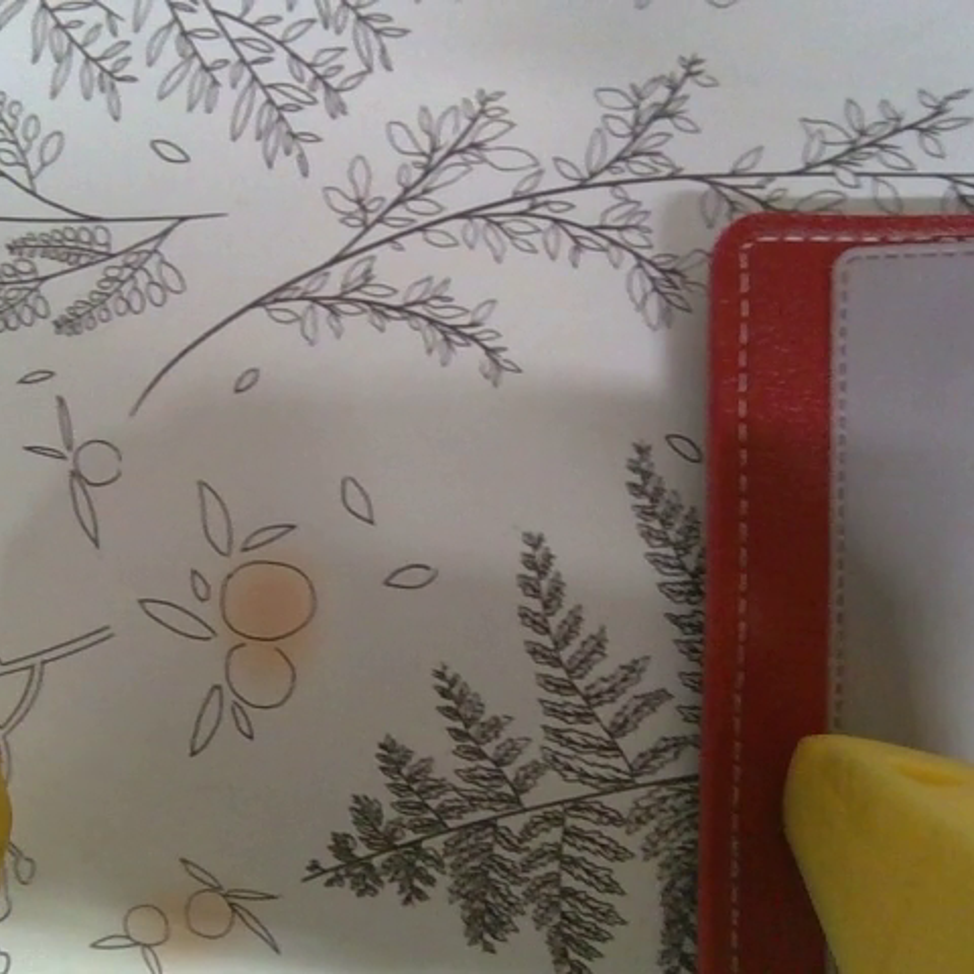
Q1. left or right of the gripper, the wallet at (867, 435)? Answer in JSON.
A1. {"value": "right"}

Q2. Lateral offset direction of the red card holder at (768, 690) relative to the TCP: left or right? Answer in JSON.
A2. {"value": "right"}

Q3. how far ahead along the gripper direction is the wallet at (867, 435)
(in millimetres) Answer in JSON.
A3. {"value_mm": 17}

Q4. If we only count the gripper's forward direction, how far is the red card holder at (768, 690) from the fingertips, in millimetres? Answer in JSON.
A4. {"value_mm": 5}

